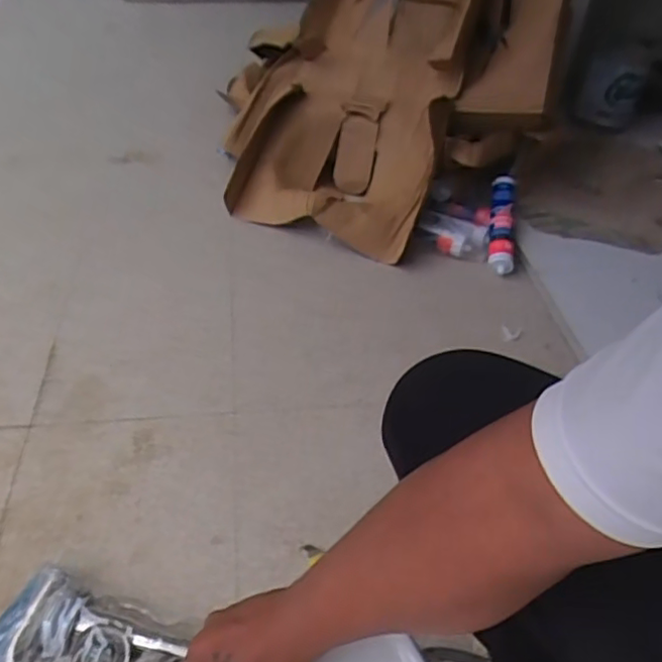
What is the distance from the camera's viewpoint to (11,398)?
973mm

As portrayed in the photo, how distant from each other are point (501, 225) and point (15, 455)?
101.0 centimetres

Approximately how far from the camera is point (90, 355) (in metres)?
1.049

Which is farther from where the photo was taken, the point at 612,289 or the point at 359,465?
the point at 612,289

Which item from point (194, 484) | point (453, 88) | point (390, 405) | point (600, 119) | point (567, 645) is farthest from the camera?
point (600, 119)

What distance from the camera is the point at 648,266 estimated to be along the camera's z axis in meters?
1.311

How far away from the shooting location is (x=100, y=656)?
2.084 ft

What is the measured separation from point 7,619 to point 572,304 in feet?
3.581

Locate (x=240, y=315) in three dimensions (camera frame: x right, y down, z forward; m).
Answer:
(-0.174, -0.030, 1.161)

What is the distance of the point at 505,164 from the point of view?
1374mm

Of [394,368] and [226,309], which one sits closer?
[394,368]

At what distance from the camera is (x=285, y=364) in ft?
3.453

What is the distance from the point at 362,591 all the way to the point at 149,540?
497 millimetres

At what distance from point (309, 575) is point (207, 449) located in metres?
0.493

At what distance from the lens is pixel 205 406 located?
3.151 feet

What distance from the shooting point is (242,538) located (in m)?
0.796

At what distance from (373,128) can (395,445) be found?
47.25 inches

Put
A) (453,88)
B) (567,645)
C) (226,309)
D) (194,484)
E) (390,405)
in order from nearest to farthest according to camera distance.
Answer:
(567,645) < (390,405) < (194,484) < (226,309) < (453,88)

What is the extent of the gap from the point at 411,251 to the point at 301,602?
0.970 metres

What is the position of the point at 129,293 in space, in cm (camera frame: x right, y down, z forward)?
(-39.9, -7.5, 119.0)

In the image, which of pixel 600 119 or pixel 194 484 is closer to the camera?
pixel 194 484

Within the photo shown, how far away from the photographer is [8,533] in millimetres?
794

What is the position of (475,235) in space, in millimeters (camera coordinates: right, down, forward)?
(314, -207, 1303)
